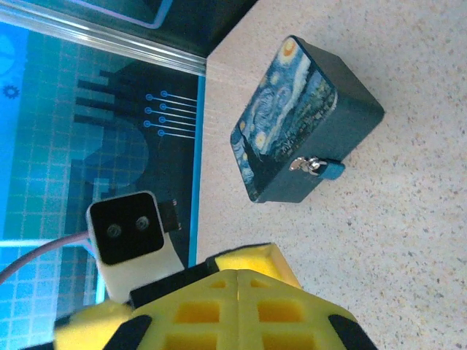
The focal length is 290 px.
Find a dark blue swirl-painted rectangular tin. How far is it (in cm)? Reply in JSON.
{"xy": [309, 109], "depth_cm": 29.0}
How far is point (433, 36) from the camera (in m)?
0.261
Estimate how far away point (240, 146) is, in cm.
40.9
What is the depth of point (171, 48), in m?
0.769
